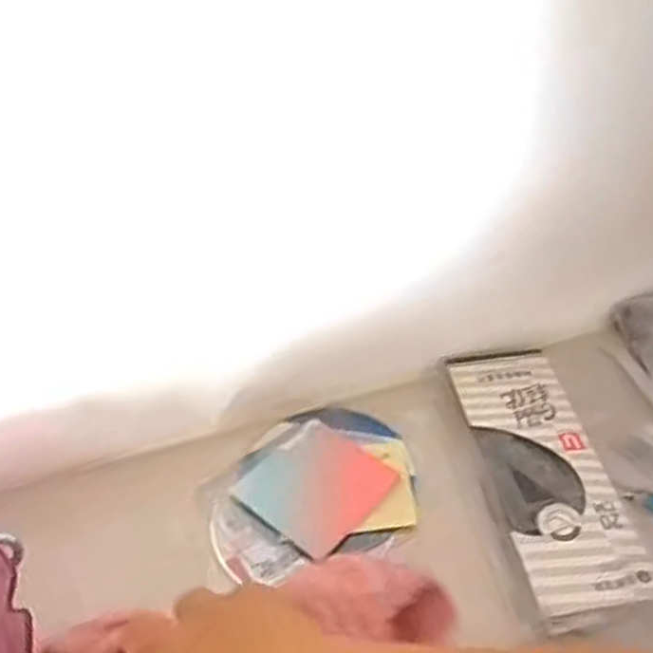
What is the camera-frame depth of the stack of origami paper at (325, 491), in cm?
49.1
